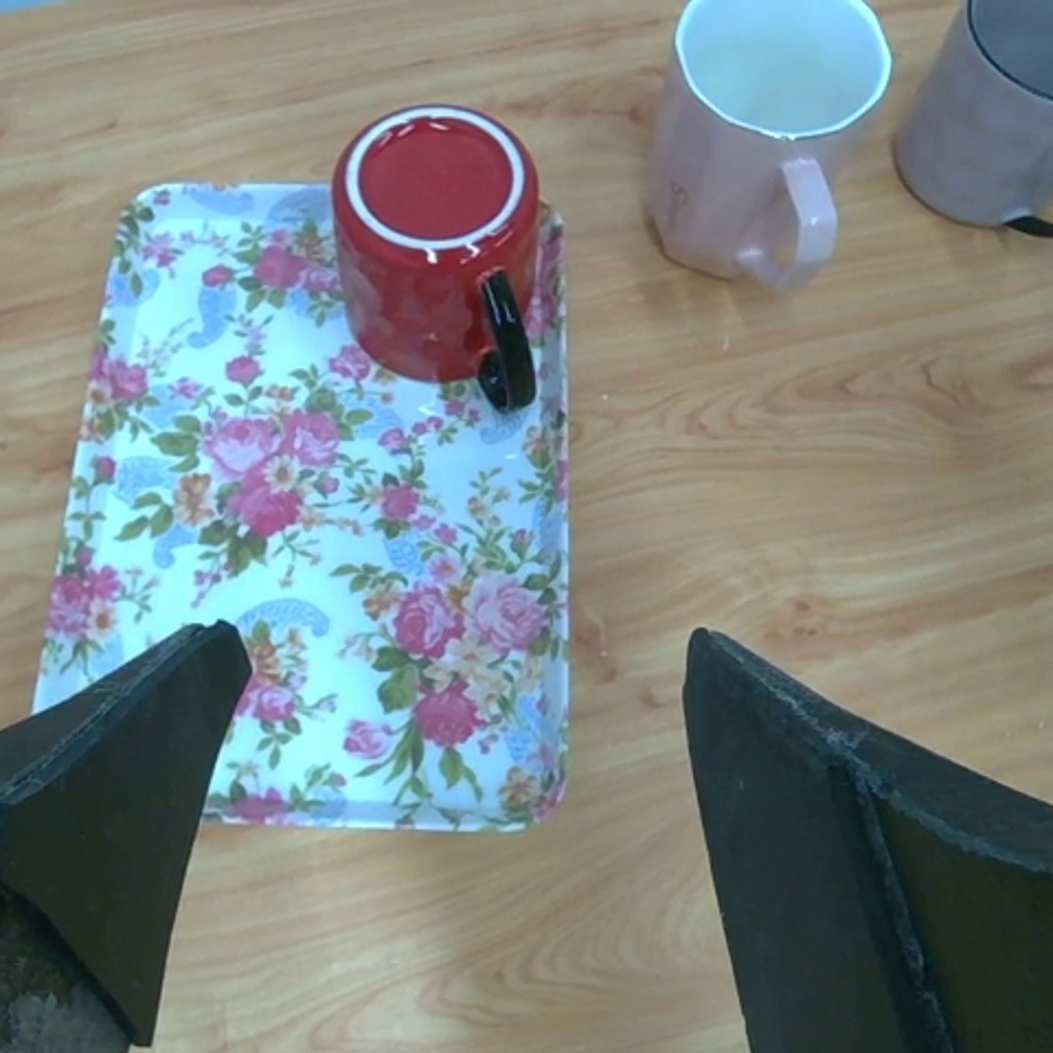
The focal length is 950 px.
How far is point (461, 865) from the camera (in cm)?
37.1
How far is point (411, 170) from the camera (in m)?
0.373
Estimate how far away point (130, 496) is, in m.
0.421
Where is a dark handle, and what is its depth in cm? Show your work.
Location: (503, 374)
Opposite edges: (492, 273), (511, 408)
Apparent size = √((511 − 492)² + (408 − 273)²) = 136 px
Real size ≈ 5.8 cm
Distance from the camera = focal length × real size ÷ apparent size = 950 × 5.8 ÷ 136 = 40.5 cm
